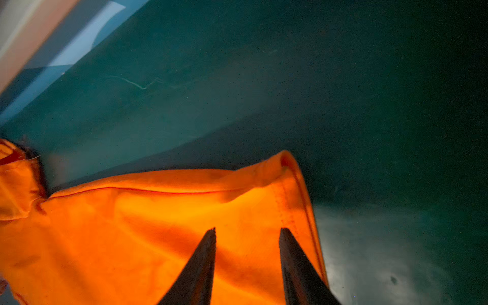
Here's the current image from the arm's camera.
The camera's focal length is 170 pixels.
wrist cam up-down from the gripper axis to the cloth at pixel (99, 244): Down: 10.8 centimeters
forward gap from the jaw tips along the gripper's pointing direction to the cloth: 7.4 centimeters
